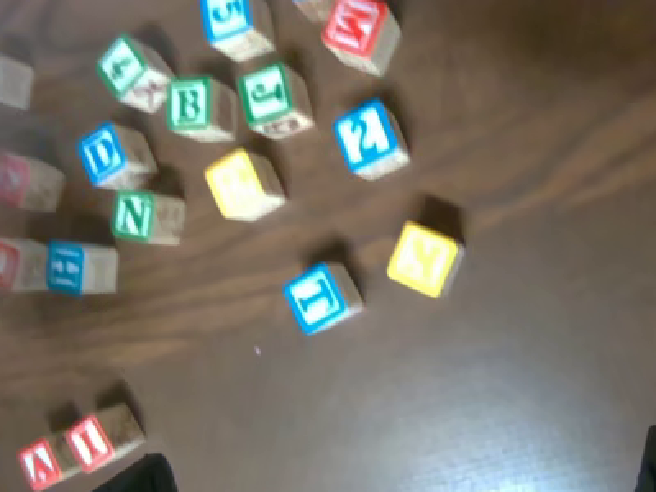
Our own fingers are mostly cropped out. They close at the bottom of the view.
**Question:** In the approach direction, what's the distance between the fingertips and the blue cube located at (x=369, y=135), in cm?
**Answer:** around 22.4 cm

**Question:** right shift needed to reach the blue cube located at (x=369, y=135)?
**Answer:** no

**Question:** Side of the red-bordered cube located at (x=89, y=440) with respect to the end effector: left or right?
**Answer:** left

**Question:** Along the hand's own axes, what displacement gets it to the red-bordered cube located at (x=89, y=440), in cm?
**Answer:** 20.0 cm to the left, then 16.2 cm down, then 20.2 cm forward

